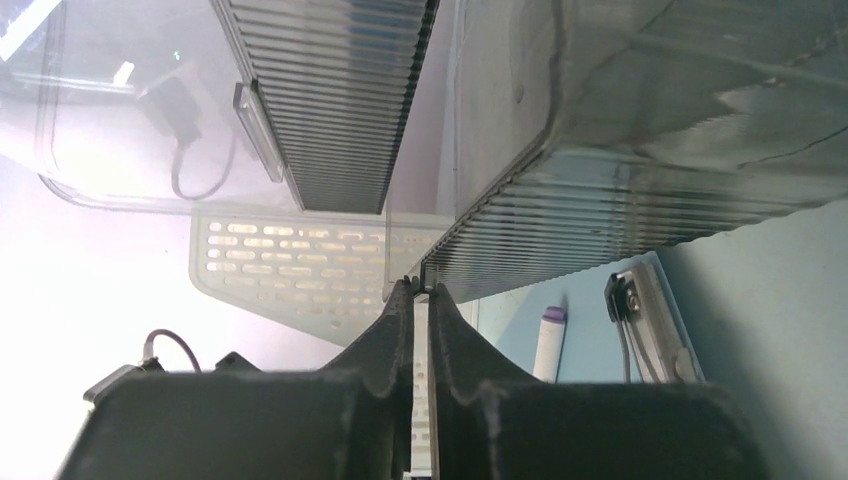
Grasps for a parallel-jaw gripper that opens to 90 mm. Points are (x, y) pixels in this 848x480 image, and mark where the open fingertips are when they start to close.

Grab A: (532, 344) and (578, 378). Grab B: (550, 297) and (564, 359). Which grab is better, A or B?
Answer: A

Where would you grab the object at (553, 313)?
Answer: [[544, 401], [564, 269]]

